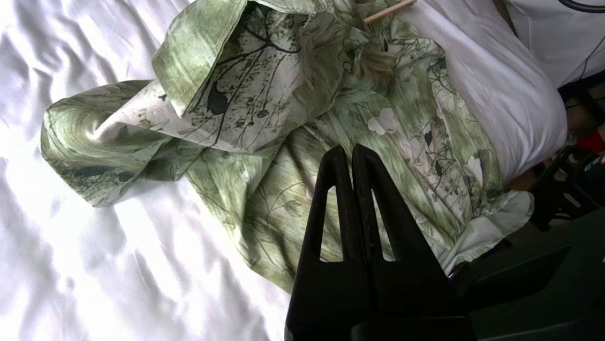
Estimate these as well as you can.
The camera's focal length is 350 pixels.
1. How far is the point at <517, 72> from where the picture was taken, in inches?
roughly 22.7 in
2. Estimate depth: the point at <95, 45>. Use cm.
roughly 39.6 cm
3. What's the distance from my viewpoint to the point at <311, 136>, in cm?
roughly 42.8 cm
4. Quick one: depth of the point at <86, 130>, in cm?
roughly 26.5 cm
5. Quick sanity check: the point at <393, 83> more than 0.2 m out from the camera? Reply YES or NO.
YES
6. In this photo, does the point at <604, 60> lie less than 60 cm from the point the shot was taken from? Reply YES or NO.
NO
